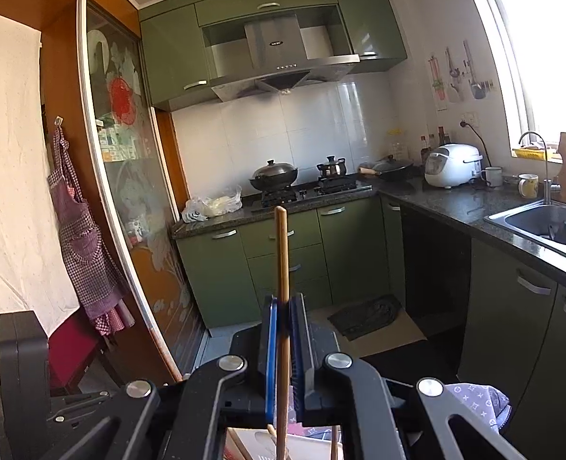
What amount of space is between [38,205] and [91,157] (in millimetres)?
328

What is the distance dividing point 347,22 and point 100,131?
1618 mm

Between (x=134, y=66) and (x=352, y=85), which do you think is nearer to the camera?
(x=134, y=66)

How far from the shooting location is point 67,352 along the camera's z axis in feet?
3.31

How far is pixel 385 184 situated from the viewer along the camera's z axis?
5.643ft

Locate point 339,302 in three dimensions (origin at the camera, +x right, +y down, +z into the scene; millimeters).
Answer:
(375, 479, 1887)

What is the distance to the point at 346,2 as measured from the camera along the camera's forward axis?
150.7cm

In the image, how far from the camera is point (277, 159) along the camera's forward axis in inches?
83.82

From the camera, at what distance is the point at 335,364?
77 millimetres

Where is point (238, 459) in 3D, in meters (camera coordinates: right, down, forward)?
(-0.046, 0.242, 0.239)

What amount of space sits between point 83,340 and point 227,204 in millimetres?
1222

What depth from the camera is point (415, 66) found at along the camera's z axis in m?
1.63

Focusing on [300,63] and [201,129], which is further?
[201,129]

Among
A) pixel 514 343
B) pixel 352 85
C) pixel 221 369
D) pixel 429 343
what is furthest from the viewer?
pixel 352 85

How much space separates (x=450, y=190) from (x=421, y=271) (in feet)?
1.40

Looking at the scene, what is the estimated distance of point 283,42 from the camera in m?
1.66

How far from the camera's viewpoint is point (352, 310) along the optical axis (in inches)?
73.85

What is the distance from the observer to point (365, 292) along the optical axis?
187.9 cm

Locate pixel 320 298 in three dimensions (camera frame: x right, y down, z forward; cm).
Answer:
(24.4, 44.2, 186.7)

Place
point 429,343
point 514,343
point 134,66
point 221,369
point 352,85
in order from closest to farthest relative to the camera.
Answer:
point 221,369, point 514,343, point 429,343, point 134,66, point 352,85

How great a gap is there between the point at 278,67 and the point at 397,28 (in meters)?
0.92

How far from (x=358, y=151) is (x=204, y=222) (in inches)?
49.19

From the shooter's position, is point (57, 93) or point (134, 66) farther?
point (134, 66)
